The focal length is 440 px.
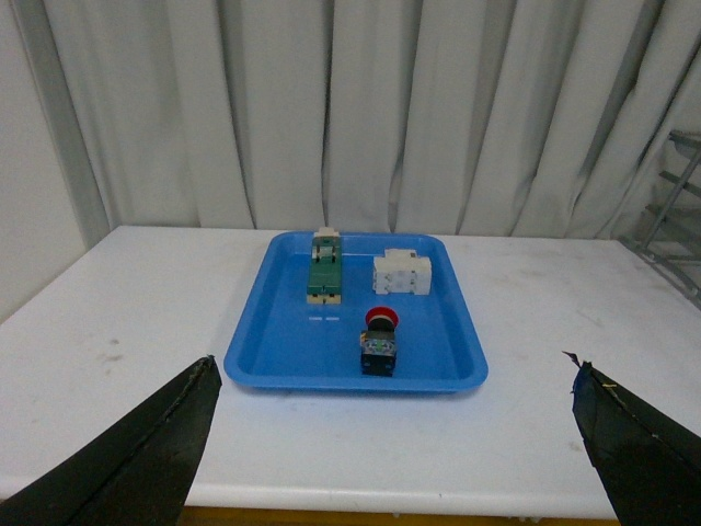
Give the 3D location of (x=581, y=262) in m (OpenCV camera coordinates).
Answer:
(0.363, -0.011, 0.684)

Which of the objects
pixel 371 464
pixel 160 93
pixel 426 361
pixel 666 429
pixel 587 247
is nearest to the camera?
pixel 666 429

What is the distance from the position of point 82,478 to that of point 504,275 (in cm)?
64.2

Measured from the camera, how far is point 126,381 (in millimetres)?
453

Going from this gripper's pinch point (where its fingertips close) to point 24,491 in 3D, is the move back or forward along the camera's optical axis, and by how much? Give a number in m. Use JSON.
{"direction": "back", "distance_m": 0.040}

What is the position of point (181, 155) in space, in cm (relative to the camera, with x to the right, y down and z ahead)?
(-26.7, -18.0, 68.8)

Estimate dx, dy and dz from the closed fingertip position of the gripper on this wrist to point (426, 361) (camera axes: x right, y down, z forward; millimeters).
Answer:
(75, 79, 378)

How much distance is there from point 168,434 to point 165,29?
2.184 ft

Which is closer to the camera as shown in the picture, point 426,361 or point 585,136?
point 426,361

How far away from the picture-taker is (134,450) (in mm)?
69

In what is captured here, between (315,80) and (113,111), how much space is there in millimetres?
311

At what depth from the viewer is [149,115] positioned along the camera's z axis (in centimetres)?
65.4

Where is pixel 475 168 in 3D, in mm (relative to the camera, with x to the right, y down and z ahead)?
(199, -160, 692)

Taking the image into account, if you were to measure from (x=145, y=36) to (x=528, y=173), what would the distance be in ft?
1.98

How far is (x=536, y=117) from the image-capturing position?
651mm

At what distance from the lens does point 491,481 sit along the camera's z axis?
359 mm

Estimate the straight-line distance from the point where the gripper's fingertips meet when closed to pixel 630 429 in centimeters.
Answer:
4.9

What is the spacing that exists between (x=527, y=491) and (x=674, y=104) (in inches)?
23.11

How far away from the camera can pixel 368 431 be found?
1.324 ft

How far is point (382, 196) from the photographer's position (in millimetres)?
703

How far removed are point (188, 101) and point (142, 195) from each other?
0.634 ft

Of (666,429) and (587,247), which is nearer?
(666,429)

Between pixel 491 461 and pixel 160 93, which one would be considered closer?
pixel 491 461

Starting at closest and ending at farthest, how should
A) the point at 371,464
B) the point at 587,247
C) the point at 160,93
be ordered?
1. the point at 371,464
2. the point at 160,93
3. the point at 587,247

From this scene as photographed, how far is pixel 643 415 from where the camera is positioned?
3.15 inches

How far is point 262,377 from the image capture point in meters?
0.41

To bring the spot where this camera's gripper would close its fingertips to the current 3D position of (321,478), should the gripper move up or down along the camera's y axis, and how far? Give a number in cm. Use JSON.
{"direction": "down", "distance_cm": 15.1}
